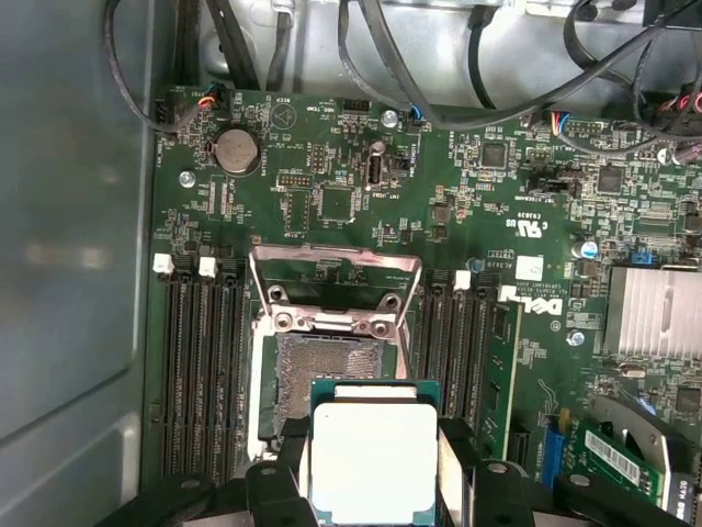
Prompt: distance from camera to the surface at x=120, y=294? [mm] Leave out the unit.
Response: 193

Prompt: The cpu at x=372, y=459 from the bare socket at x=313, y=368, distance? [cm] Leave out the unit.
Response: 7.5

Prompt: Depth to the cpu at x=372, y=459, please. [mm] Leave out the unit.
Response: 143

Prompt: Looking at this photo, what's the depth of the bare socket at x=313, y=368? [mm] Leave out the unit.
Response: 212

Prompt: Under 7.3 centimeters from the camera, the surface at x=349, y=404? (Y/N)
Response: N

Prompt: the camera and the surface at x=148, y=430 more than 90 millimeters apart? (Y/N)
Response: Y

